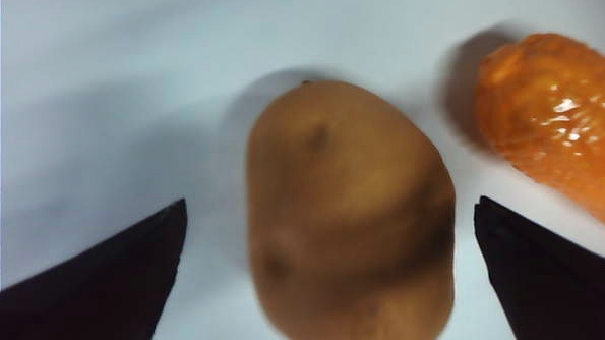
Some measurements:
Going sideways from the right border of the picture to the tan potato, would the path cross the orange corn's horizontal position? yes
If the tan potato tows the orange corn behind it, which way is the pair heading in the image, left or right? left
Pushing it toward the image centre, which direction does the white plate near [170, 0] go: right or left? right
